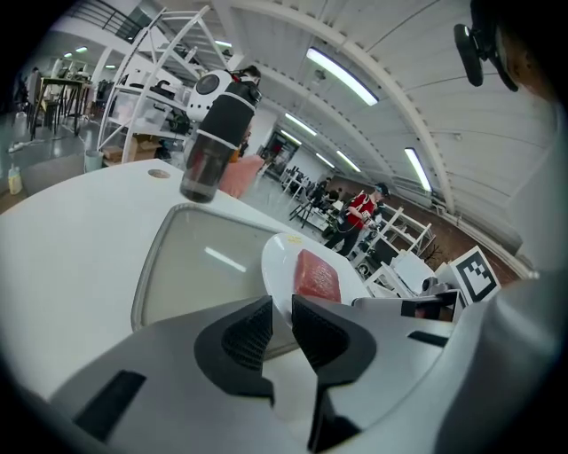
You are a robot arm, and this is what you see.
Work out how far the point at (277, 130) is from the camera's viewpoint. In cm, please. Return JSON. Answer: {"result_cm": 450.8}
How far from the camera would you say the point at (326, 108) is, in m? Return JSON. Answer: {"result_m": 2.593}
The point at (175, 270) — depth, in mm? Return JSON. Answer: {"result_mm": 127}
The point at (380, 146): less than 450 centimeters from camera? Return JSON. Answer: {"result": true}
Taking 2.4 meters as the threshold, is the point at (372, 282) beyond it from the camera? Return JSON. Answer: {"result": false}
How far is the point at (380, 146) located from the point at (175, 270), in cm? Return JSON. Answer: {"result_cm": 428.8}
